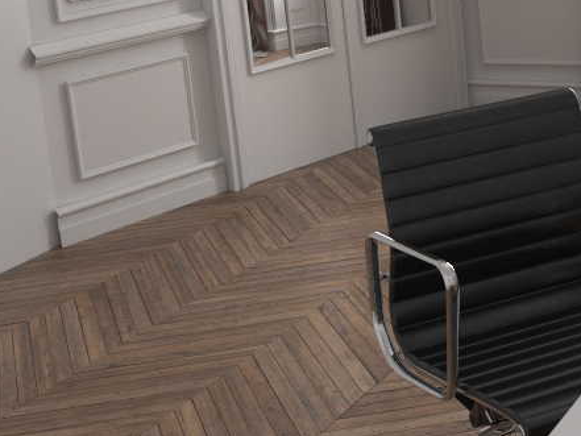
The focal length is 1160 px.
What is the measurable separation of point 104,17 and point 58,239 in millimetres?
911

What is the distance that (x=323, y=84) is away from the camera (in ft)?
17.9

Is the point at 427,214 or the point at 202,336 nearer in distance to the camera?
the point at 427,214

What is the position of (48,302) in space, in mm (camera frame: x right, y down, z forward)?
(-850, 290, 4174)

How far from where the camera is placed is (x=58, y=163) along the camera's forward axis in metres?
4.68

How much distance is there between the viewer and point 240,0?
5.05m

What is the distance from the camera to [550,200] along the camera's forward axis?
2389 mm

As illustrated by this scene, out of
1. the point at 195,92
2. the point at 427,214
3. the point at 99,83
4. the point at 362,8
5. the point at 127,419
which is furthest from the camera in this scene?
the point at 362,8

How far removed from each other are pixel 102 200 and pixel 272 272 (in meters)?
0.95

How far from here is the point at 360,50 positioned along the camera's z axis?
5.57 meters

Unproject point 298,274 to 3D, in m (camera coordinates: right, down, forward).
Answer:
(0.03, 0.19, 4.16)

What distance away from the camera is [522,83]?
19.5ft

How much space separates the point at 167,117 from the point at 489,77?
1948 mm

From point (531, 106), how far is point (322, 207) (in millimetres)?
2491

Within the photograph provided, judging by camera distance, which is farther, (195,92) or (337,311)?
(195,92)

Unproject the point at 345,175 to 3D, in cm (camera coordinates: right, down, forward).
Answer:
(25, -19, 524)

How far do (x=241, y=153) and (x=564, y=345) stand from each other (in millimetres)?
3108

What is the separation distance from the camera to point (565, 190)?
7.88 feet

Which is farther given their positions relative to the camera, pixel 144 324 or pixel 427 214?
pixel 144 324

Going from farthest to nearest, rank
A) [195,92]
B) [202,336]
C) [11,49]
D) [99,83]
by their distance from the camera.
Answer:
[195,92] → [99,83] → [11,49] → [202,336]

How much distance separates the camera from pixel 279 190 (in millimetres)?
5139

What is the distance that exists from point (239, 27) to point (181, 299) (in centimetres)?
151

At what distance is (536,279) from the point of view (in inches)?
95.6
